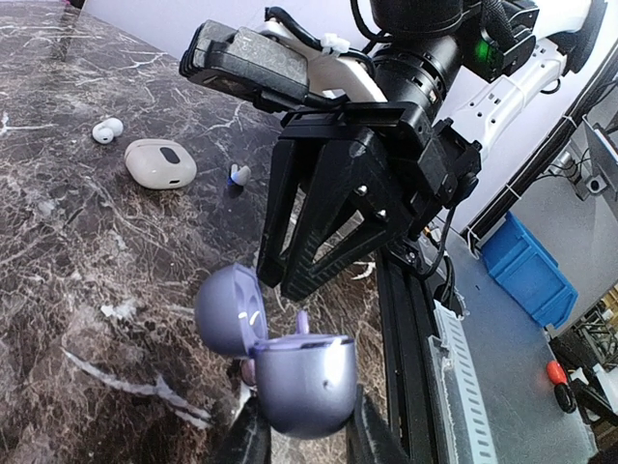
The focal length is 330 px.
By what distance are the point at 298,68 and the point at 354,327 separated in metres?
0.182

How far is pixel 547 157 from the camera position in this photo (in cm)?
53.5

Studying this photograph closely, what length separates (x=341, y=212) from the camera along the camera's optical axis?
0.186 metres

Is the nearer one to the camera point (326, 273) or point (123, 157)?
point (326, 273)

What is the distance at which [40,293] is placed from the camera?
0.119m

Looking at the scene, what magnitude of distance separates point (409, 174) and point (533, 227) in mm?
934

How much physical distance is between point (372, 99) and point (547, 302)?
2.146 ft

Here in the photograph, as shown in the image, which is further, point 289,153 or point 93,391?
point 289,153

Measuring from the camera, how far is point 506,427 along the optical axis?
0.238 meters

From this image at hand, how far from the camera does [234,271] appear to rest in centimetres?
8.6

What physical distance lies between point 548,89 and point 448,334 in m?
0.372

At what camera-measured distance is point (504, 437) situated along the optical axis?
224 millimetres

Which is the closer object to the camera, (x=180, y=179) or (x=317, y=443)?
(x=317, y=443)

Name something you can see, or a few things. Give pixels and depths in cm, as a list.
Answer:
- white bud (106, 129): 22.1 cm
- white case (159, 162): 21.1 cm

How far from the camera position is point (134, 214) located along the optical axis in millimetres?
193

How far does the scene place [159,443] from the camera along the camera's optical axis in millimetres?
107

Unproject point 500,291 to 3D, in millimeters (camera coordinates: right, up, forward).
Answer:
(385, -112, 554)

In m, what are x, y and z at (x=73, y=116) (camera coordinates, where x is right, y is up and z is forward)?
(-0.192, 0.099, 0.222)
